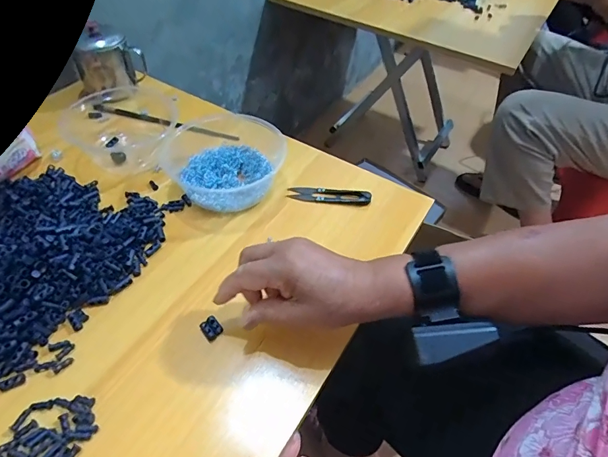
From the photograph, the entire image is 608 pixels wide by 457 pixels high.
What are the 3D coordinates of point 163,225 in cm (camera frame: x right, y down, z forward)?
(-16.0, -0.3, 44.8)

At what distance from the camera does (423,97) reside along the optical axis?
1.289 m

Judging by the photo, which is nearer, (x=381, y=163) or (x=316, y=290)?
(x=316, y=290)

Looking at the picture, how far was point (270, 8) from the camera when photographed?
0.933 m

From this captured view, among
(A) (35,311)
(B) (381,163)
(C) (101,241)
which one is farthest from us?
(B) (381,163)

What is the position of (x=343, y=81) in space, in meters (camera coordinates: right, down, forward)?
(0.147, -0.539, 1.441)

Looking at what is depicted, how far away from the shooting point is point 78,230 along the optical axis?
413 mm

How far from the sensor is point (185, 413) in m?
0.325

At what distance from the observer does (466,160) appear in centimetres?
137.0

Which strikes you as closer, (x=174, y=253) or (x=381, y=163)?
(x=174, y=253)

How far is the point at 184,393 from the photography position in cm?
33.2

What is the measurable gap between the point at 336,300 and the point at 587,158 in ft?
2.420

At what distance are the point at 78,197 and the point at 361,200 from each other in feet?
1.108

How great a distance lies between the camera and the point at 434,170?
4.387 feet

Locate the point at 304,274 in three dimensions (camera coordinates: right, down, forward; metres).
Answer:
(0.001, 0.036, 0.307)

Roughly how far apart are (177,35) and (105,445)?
2.390 ft

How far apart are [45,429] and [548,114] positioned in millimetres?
861

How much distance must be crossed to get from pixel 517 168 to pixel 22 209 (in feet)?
2.732

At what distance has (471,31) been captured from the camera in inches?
33.61

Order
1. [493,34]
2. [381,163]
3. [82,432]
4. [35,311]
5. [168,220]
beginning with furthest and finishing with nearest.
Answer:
1. [381,163]
2. [493,34]
3. [168,220]
4. [35,311]
5. [82,432]

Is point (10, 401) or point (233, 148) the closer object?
point (10, 401)

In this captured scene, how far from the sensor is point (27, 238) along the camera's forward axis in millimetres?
390

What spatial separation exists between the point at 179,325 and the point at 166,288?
0.048 m
